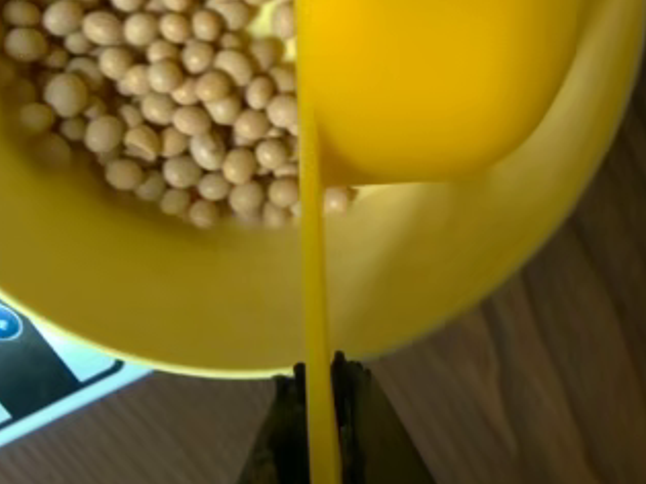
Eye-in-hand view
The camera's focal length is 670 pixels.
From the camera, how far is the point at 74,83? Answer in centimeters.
14.7
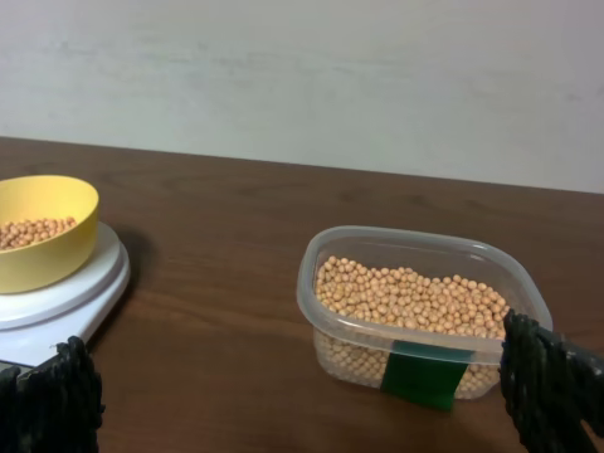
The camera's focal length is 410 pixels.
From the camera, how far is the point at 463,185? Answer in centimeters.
59.8
